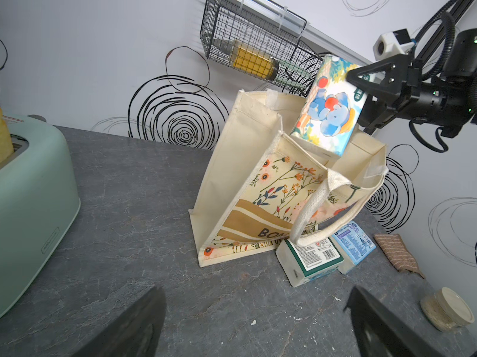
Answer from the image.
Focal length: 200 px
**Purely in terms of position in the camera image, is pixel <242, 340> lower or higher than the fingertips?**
lower

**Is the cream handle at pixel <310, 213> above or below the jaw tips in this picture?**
above

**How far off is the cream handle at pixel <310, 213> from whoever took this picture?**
0.323 m

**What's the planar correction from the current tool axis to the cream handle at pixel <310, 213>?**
right by 0.084 m; down by 0.102 m

